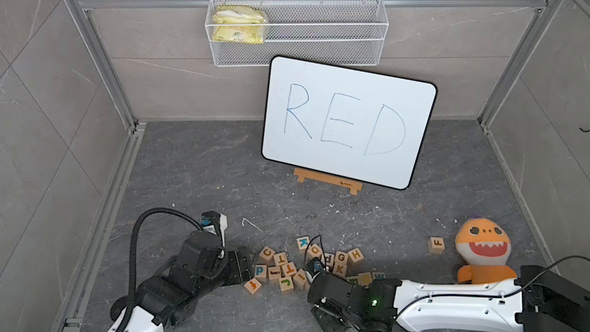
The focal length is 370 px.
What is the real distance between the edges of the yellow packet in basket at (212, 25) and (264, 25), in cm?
12.3
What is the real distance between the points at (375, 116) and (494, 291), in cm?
53.8
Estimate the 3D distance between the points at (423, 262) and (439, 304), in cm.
42.8
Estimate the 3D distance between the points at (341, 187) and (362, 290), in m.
0.42
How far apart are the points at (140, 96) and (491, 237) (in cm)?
107.7
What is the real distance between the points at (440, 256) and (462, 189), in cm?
23.5
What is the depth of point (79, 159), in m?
0.98
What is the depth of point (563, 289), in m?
0.46
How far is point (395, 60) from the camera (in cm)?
109.8
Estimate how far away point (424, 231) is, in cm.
98.1
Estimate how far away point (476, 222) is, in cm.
91.0
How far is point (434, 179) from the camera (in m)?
1.09
